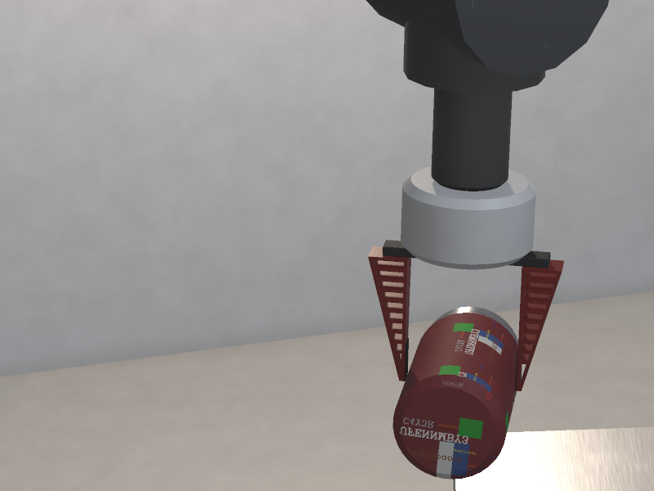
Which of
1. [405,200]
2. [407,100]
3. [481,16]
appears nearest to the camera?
[481,16]

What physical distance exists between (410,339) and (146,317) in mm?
471

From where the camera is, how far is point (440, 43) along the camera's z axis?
1.326 metres

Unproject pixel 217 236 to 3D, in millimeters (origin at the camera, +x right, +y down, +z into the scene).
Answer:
(-191, -15, 4005)

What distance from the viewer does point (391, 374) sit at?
156.03 inches

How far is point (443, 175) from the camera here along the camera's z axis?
137.3cm

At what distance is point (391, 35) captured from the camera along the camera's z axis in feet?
12.828

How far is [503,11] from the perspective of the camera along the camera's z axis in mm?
1292

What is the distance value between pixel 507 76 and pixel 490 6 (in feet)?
0.189

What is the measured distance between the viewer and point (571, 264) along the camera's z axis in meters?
4.147

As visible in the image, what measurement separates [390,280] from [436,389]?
82 mm

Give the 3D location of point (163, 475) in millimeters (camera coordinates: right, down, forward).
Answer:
(-265, 370, 3694)

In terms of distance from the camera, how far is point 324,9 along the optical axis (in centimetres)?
387.0

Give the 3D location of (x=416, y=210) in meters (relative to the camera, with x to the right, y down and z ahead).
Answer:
(0.054, -0.021, 1.372)

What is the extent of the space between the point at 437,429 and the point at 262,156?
2.601 meters

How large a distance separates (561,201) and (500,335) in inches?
104.84

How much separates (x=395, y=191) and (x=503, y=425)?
2.662 m

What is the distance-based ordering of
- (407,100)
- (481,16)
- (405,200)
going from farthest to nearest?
(407,100) > (405,200) > (481,16)

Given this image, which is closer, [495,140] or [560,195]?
[495,140]

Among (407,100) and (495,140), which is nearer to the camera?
(495,140)

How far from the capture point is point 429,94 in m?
3.965

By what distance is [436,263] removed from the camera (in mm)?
1374

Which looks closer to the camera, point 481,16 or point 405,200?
point 481,16
